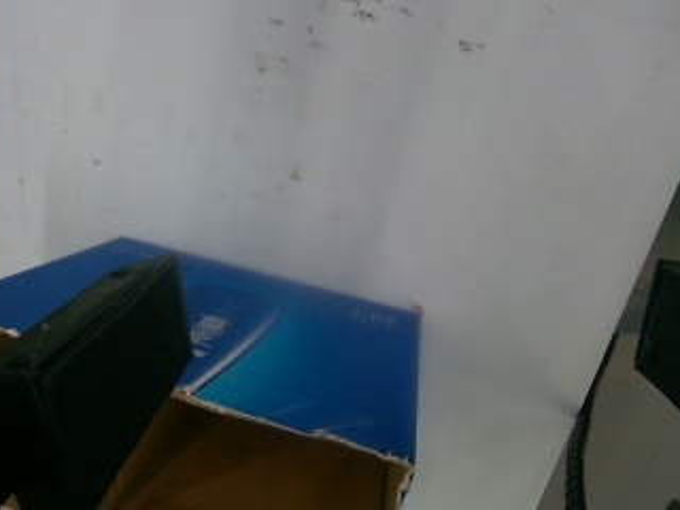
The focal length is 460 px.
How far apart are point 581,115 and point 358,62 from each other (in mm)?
152

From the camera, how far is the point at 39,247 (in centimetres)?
39.3

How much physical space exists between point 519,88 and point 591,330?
0.18 metres

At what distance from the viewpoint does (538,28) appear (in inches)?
11.15

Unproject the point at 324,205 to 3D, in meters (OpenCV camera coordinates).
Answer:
(-0.011, -0.037, 0.340)

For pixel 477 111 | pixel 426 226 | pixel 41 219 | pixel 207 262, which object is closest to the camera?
pixel 477 111

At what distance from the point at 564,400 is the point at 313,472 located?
7.93 inches

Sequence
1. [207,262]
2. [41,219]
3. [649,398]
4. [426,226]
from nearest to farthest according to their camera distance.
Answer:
1. [426,226]
2. [207,262]
3. [41,219]
4. [649,398]

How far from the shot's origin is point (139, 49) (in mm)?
331

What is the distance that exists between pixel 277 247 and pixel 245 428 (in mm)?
134

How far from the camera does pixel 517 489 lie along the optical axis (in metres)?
0.38

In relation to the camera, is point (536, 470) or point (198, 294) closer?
point (198, 294)

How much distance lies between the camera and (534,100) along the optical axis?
0.29 meters

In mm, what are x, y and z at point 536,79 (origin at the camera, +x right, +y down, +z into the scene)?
(128, -114, 292)

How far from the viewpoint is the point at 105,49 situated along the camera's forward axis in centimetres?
33.5

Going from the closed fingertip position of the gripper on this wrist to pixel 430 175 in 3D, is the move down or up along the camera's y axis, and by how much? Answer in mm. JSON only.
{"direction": "up", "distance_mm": 63}

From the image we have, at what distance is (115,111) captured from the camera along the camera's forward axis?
0.35 meters

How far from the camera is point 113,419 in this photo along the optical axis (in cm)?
7.3

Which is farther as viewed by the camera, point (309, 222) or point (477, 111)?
point (309, 222)

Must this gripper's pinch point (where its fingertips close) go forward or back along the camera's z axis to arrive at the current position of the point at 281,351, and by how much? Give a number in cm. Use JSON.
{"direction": "forward", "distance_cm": 15.1}

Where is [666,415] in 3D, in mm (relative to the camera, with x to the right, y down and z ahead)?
(767, 377, 1033)

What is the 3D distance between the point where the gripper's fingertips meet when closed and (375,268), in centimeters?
23.5

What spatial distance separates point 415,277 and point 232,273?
137 mm

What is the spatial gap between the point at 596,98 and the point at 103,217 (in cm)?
37.0

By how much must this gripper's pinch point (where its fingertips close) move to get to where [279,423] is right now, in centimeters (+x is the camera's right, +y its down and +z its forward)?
(-4.3, 6.8, 9.5)

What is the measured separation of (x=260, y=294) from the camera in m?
0.33

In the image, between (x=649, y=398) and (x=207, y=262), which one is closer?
(x=207, y=262)
